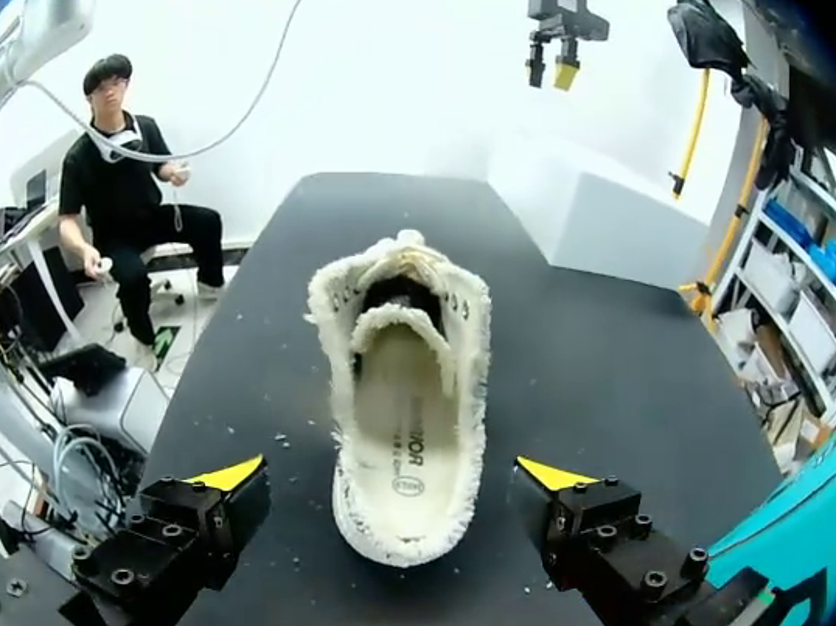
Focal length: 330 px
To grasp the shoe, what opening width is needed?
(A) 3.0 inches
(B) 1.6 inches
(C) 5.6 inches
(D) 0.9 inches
A
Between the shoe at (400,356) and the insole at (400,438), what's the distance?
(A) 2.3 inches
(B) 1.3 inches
A
